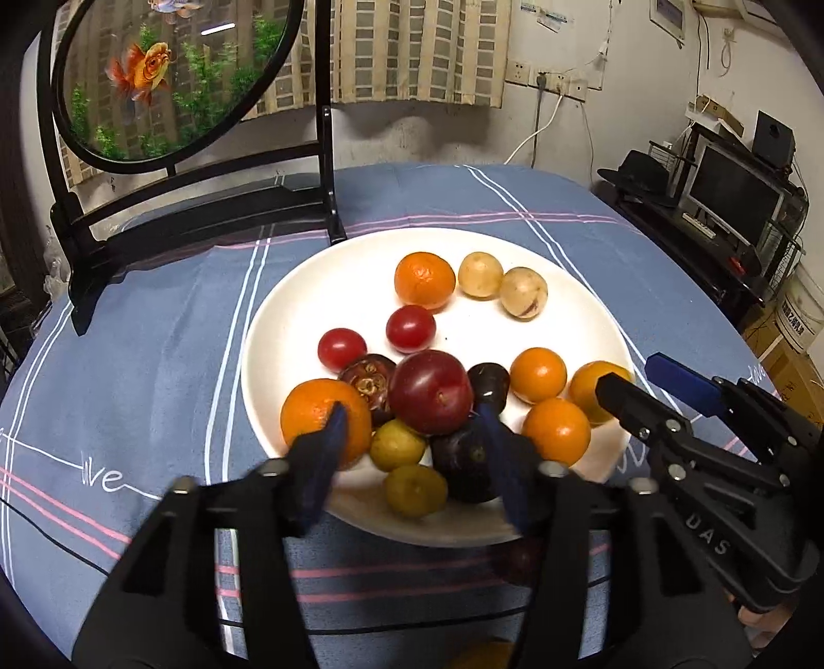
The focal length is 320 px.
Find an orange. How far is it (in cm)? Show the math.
Position in the image: (425, 277)
Endpoints: (395, 272), (454, 287)
Size in pixels = √((454 - 395)² + (287 - 272)²) = 61 px
True size ≈ 4.5 cm
Depth = focal length · true size / size in pixels = 320 · 4.5 / 61 = 23.6 cm
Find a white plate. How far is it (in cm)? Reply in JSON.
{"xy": [344, 286], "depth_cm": 24.4}
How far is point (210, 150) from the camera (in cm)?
69.3
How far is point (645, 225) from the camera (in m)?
0.798
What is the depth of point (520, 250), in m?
0.264
